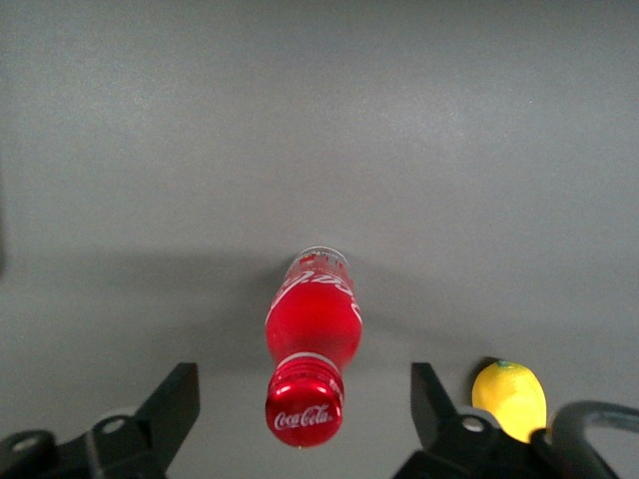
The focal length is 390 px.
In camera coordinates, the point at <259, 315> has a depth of 0.313 m.
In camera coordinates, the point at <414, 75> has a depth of 0.283 m.
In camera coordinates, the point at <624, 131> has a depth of 0.288 m.
